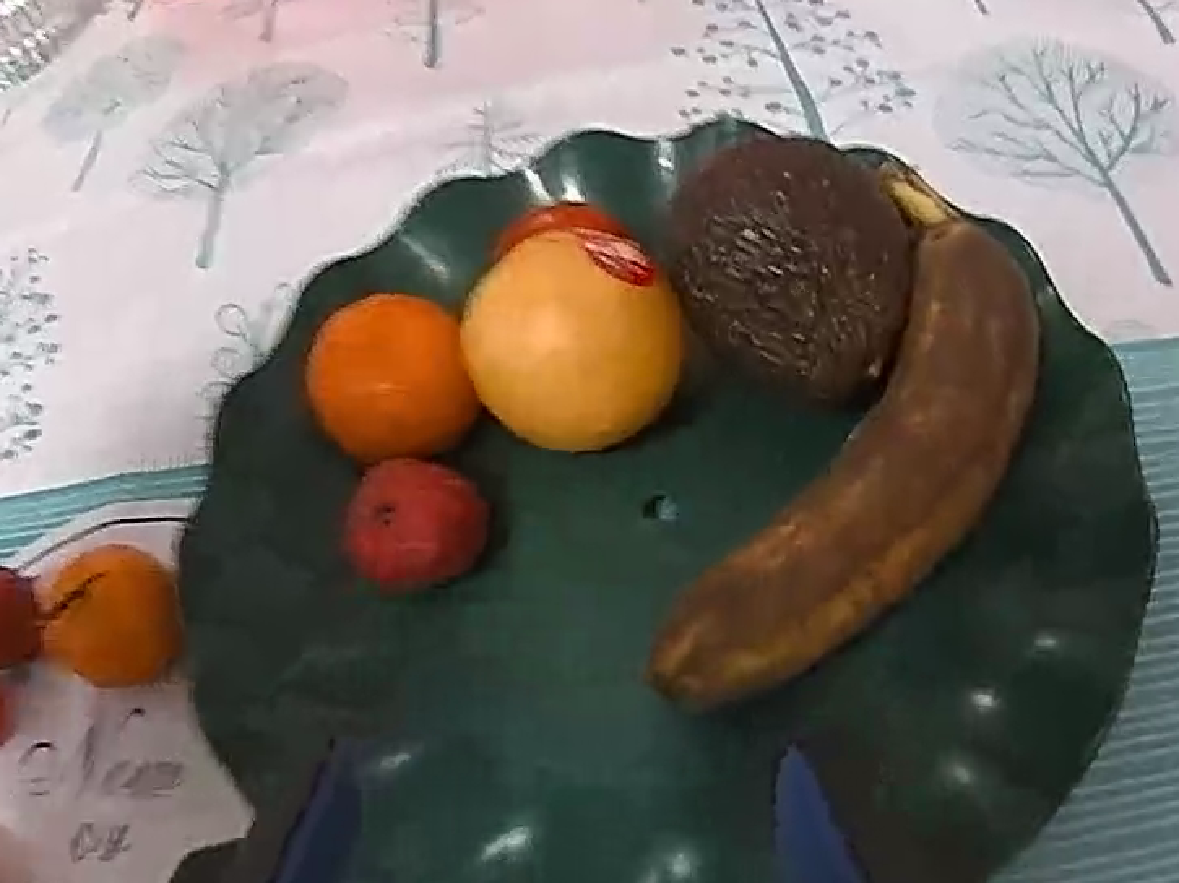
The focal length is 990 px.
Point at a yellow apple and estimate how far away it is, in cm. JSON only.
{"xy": [572, 343], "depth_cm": 22.5}
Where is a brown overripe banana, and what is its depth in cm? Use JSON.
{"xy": [872, 473], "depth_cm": 20.7}
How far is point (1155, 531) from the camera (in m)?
0.194
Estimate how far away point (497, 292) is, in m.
0.236
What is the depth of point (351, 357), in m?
0.250
